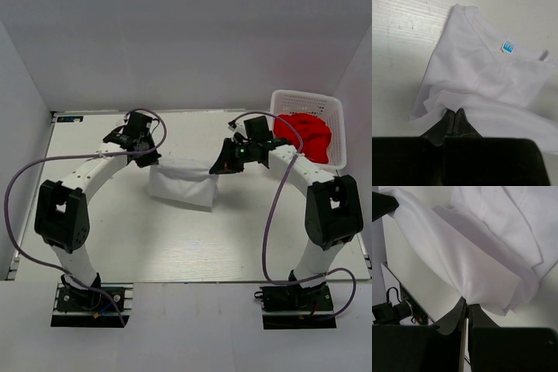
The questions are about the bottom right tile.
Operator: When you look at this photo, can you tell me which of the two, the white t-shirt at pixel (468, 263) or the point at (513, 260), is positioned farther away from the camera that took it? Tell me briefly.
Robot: The more distant is the point at (513, 260).
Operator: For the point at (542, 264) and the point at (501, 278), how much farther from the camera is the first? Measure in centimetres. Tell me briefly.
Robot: Around 5.2 cm, I think.
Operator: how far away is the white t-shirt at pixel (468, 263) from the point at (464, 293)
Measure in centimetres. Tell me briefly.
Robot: ~3.0 cm
